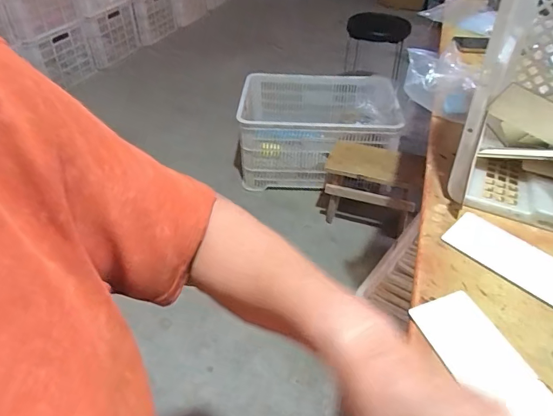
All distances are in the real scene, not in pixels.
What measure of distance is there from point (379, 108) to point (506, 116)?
3.578 feet

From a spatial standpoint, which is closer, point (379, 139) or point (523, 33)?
point (523, 33)

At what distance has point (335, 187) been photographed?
140.4 cm

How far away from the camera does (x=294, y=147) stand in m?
1.55

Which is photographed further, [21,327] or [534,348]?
[534,348]

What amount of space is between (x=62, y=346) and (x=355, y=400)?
16.0cm

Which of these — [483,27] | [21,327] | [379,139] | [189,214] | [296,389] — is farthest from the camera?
[379,139]

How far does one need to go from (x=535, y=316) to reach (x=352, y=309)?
232mm

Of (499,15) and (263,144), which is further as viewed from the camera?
(263,144)

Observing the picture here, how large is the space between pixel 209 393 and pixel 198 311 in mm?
264

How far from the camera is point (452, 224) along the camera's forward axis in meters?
0.47

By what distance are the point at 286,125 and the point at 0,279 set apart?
1.29 m

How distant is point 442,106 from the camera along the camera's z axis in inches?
25.65

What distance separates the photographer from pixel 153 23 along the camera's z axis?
2.56 metres

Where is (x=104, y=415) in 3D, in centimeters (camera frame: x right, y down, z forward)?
(-9.9, 11.9, 26.1)

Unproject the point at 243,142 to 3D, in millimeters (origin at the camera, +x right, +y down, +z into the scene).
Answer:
(-119, -255, 1567)

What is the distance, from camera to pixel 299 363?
3.741 ft

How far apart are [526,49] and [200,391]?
1.03m

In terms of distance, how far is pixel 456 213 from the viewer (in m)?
0.48

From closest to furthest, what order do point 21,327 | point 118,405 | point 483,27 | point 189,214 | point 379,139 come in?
point 21,327, point 118,405, point 189,214, point 483,27, point 379,139

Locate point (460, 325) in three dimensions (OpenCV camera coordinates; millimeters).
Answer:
(168, 105, 378)

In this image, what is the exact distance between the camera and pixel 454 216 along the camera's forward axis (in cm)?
48.5

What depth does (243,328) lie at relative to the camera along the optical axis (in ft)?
4.05
